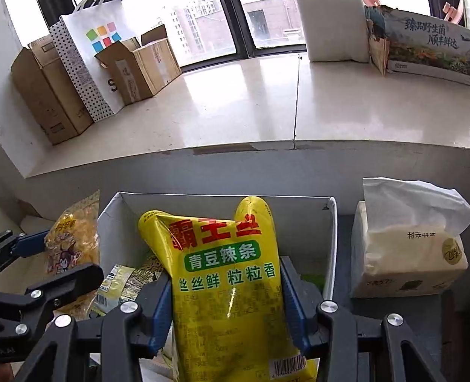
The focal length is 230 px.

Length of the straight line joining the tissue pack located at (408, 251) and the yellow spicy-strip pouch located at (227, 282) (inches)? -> 7.6 inches
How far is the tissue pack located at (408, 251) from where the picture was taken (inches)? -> 7.0 inches
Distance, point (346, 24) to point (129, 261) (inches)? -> 26.3 inches
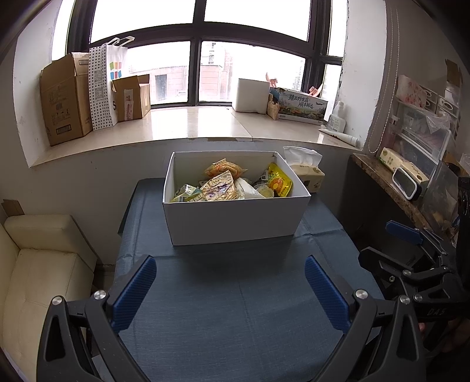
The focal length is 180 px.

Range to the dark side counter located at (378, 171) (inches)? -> 21.3 inches
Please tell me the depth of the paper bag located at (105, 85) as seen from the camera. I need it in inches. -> 19.0 inches
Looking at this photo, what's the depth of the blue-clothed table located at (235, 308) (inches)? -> 10.9 inches
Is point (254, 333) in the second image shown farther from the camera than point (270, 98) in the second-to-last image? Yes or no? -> No
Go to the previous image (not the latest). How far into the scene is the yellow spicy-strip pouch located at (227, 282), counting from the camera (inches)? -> 3.8 inches
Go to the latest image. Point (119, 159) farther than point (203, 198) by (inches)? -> 5.2 inches
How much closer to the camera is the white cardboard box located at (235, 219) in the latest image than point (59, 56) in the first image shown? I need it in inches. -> 5.6 inches
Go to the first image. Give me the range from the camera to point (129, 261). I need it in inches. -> 12.7 inches
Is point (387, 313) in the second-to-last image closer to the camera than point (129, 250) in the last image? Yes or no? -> Yes
